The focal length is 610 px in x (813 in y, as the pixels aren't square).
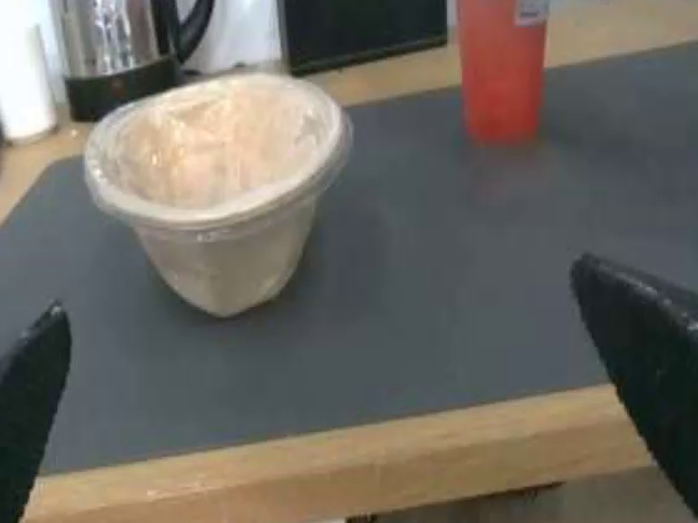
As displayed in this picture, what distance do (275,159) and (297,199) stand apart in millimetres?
99

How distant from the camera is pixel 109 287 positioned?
0.39 meters

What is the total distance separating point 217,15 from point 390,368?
0.65 m

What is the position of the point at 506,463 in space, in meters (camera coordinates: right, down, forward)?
(0.061, 0.060, 0.251)

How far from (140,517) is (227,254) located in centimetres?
10.0

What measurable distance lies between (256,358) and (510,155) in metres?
0.25

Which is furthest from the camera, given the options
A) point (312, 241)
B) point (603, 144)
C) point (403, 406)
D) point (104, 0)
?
point (104, 0)

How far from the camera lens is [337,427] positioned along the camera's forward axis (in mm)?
262

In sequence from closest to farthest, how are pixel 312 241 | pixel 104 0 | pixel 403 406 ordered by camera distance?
pixel 403 406, pixel 312 241, pixel 104 0

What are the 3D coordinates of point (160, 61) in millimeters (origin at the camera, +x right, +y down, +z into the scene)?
(-235, -187, 726)

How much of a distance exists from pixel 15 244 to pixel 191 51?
374 mm

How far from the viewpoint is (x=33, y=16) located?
799 millimetres

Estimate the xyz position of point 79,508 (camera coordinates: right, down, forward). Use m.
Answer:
(-0.114, 0.078, 0.243)

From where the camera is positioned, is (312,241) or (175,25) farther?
(175,25)

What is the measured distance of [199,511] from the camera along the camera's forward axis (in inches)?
9.74

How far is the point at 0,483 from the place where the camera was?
8.5 cm

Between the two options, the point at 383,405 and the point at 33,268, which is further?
the point at 33,268

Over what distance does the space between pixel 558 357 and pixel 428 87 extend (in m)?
0.39

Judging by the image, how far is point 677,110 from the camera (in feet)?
1.62

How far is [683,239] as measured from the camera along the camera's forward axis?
34.9 centimetres

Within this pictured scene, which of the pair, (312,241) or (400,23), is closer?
(312,241)

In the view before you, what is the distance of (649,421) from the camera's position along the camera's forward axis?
0.10 metres

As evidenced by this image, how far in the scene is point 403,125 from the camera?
0.55m
